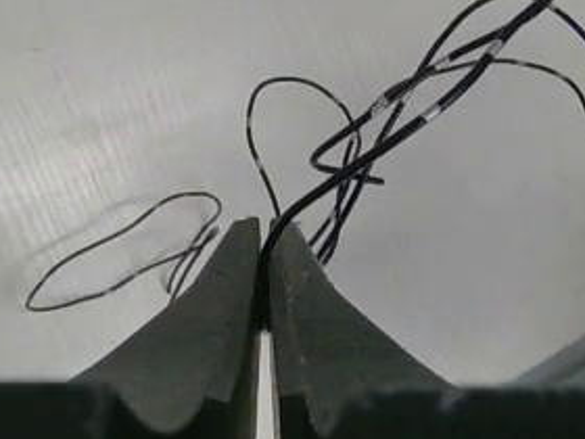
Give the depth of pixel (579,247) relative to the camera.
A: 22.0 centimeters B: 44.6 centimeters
B
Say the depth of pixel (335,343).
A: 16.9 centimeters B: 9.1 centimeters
B
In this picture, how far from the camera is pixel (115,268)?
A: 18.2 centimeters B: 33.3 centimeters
B
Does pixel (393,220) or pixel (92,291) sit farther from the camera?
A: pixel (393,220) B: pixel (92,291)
A
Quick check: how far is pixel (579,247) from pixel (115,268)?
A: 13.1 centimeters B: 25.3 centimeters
B
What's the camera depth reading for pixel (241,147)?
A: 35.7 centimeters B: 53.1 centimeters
A
